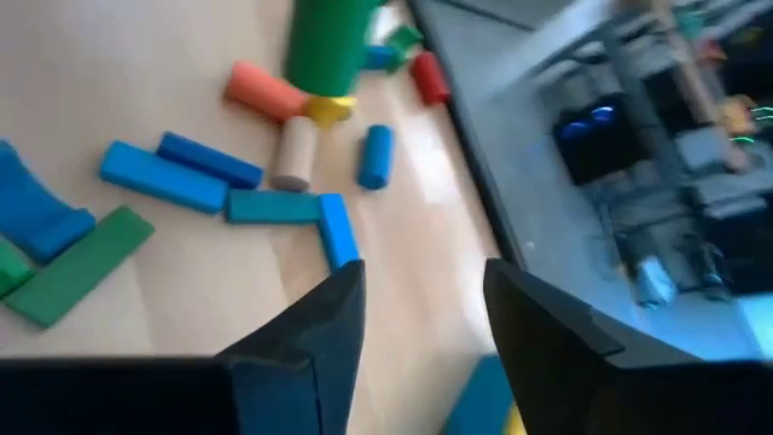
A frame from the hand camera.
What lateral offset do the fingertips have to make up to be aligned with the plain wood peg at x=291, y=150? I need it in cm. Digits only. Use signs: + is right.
-8.7
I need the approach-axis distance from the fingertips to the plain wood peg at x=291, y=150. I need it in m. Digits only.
0.224
